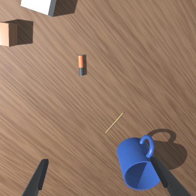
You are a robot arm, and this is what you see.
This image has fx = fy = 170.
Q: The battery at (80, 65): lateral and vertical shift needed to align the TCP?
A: Shift it 18 millimetres to the left and 32 millimetres up.
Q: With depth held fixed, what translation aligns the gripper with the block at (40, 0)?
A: Jog 86 millimetres to the left and 148 millimetres up.
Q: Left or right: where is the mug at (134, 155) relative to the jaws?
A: Right, judging by the image.
